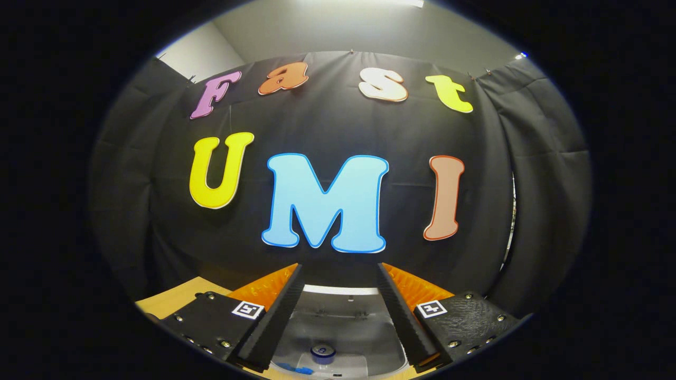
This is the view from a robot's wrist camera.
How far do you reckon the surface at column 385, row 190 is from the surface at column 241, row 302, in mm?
around 404 mm
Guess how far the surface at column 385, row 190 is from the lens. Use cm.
around 42.0 cm
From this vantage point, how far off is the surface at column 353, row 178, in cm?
around 41.8 cm
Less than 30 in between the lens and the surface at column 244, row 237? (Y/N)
Y
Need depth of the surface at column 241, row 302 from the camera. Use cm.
around 6.3 cm
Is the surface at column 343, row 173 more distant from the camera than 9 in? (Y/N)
Y
